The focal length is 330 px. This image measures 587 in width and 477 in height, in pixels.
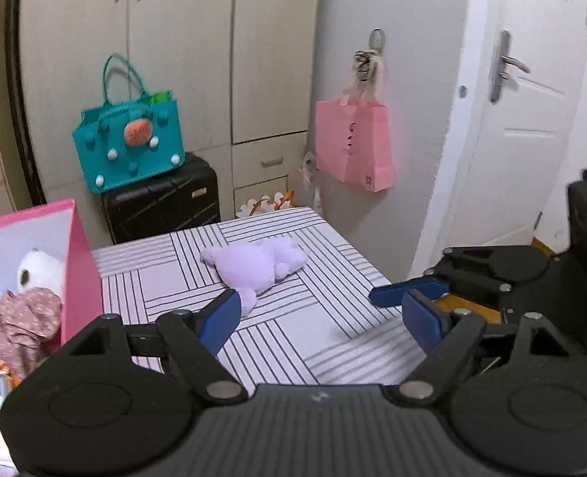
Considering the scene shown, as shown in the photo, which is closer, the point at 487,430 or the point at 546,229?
the point at 487,430

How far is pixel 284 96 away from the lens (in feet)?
3.76

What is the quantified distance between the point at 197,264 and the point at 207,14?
33.76 inches

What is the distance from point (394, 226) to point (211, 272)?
0.77m

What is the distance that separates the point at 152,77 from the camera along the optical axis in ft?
2.77

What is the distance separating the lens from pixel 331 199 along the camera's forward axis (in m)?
1.28

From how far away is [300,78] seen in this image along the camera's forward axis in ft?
3.73

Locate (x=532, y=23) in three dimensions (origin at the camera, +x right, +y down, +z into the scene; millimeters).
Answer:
(726, -654, 640)

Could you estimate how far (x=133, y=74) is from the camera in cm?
80.1

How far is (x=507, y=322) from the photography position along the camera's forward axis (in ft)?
0.48

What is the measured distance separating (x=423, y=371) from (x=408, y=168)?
91.0 centimetres

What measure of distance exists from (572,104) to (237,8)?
1422mm

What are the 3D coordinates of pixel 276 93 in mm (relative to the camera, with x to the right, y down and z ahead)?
(-67, -528, 1122)

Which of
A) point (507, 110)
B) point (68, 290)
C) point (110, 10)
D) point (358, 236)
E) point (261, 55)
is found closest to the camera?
point (68, 290)

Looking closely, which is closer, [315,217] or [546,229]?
[315,217]

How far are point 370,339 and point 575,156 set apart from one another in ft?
4.97

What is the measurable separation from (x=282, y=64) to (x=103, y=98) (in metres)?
0.63

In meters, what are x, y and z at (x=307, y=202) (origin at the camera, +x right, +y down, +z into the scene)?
(0.057, -0.142, 1.294)

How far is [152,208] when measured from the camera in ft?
2.75

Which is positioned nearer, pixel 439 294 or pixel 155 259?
pixel 439 294

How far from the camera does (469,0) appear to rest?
540 millimetres

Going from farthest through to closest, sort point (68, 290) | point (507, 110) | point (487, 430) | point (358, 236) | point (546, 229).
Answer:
point (546, 229), point (358, 236), point (507, 110), point (68, 290), point (487, 430)

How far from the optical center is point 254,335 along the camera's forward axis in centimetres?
31.0
